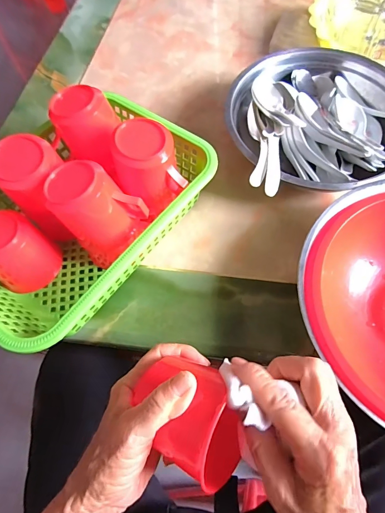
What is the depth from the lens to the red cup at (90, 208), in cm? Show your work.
Edge pixels: (55, 169), (130, 244)
Real span across the line of sight ≈ 11.4 cm
Apparent span = √((130 - 55)² + (244 - 169)²) = 106 px
Focal length ≈ 330 px
Distance = focal length · real span / apparent span = 330 · 11.4 / 106 = 35.5 cm
